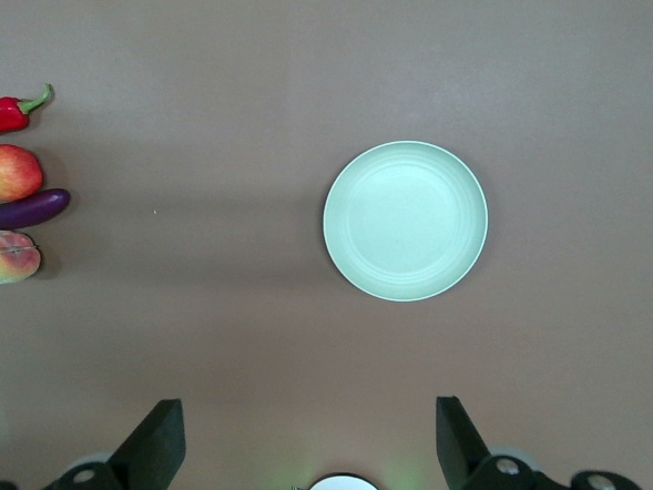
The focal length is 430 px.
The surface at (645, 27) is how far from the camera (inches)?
20.5
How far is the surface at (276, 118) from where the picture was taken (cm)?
59.5
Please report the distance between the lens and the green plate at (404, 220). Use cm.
60.2
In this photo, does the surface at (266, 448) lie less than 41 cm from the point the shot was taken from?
no
